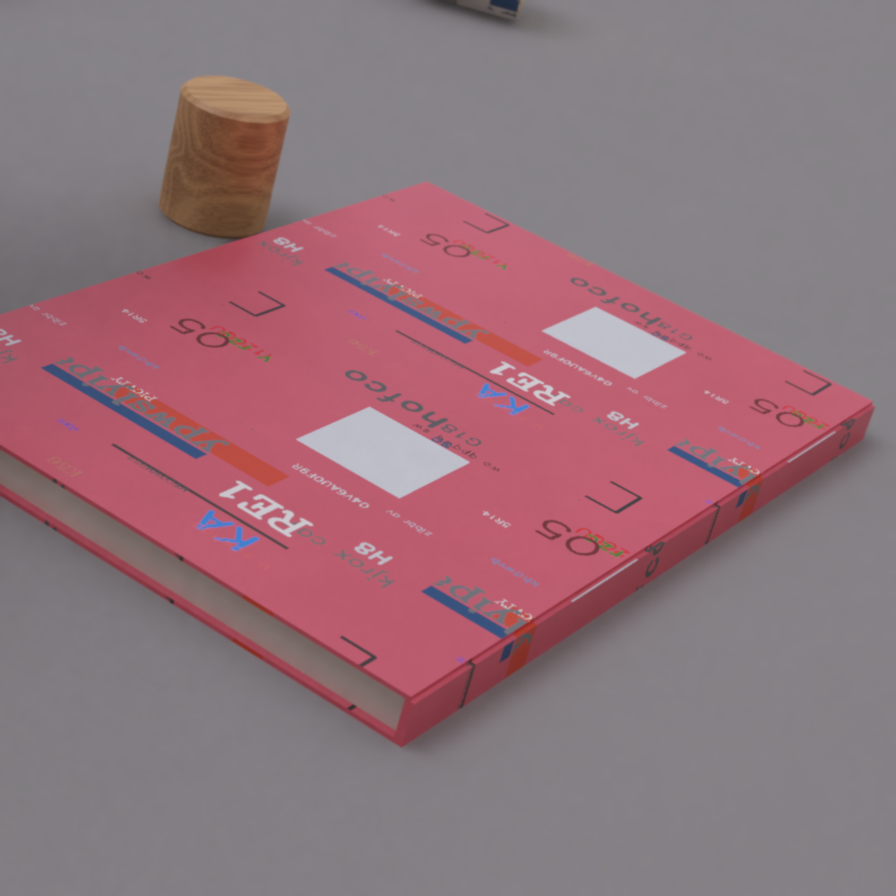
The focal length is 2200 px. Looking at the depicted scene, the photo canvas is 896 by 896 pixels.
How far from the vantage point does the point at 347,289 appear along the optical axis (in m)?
0.523

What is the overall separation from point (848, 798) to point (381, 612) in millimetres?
93

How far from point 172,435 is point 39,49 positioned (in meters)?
0.241

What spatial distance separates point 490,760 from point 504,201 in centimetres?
27.1

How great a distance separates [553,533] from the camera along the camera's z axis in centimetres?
44.4

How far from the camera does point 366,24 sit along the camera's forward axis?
741 mm

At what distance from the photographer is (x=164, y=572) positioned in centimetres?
40.9

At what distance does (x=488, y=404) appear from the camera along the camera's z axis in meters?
0.488

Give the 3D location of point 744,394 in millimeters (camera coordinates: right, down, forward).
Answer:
(71, -13, 526)

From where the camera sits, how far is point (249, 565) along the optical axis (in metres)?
0.405

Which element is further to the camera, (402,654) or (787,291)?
(787,291)

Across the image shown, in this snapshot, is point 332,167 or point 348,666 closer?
point 348,666

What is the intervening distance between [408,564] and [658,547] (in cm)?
6.1

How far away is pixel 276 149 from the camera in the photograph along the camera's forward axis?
55.2cm

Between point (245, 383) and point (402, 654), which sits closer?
point (402, 654)

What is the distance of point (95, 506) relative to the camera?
1.350 feet

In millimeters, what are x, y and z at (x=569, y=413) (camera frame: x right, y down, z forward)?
(27, -8, 494)
